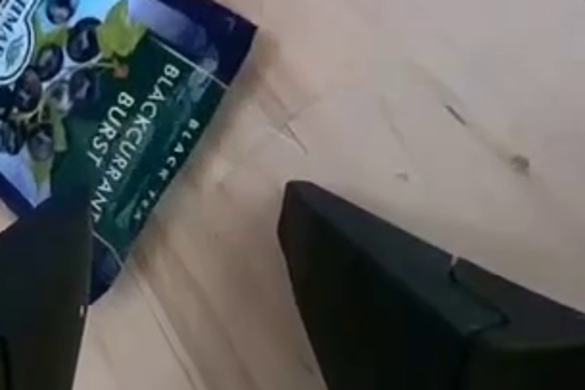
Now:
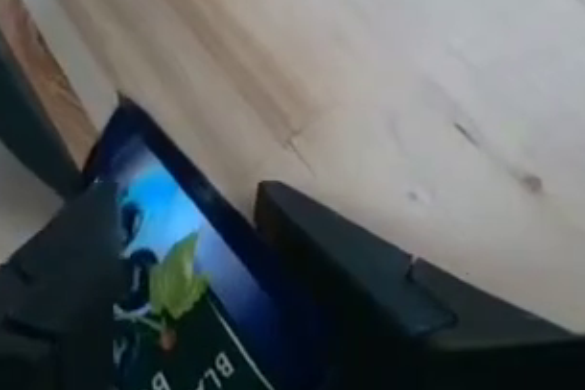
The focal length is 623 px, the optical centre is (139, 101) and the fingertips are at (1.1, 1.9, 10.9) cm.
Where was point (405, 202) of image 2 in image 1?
[396, 183]
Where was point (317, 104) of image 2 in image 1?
[313, 90]
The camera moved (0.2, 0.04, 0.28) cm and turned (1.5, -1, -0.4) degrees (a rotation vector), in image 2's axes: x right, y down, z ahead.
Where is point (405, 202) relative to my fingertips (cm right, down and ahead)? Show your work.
Match in image 1: (396, 183)
Lens distortion: small
Corrected for the turn = (396, 183) rotated by (-1.5, 1, 0.4) degrees = (409, 202)
Parallax in x = 409 - 405 = 4 px, too small to triangulate
Depth by eye ≈ 9.5 cm
Right of the camera = (x - centre x) × depth / focal length = (405 - 139) × 9.5 / 623 = 4.1 cm
Down from the camera = (y - centre y) × depth / focal length = (202 - 101) × 9.5 / 623 = 1.5 cm
From the fingertips = (right, down, depth) - fingertips = (4.1, 1.5, 9.5) - (1.1, 1.9, 10.9) = (3.0, -0.4, -1.4) cm
Between the fingers? maybe
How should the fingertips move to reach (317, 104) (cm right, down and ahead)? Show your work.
Match in image 1: (313, 90)
Lens distortion: small
Corrected for the turn = (313, 90) rotated by (-1.5, 1, 0.4) degrees = (325, 108)
Parallax in x = 325 - 317 = 8 px, too small to triangulate
Depth by eye ≈ 10.5 cm
Right of the camera = (x - centre x) × depth / focal length = (317 - 139) × 10.5 / 623 = 3.0 cm
Down from the camera = (y - centre y) × depth / focal length = (104 - 101) × 10.5 / 623 = 0.1 cm
From the fingertips = (right, down, depth) - fingertips = (3.0, 0.1, 10.5) - (1.1, 1.9, 10.9) = (1.9, -1.8, -0.4) cm
Between the fingers? no
